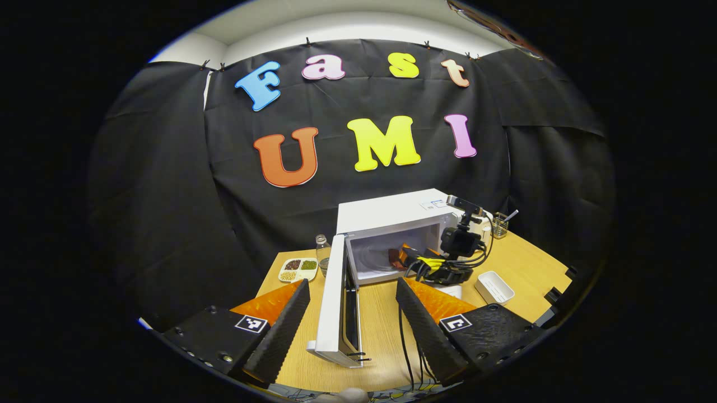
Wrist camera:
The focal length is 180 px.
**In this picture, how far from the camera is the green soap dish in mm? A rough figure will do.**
no green soap dish in this image

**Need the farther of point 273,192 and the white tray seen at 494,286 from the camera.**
point 273,192

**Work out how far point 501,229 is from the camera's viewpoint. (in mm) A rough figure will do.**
570 mm

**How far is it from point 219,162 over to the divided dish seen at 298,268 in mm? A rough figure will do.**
660 mm

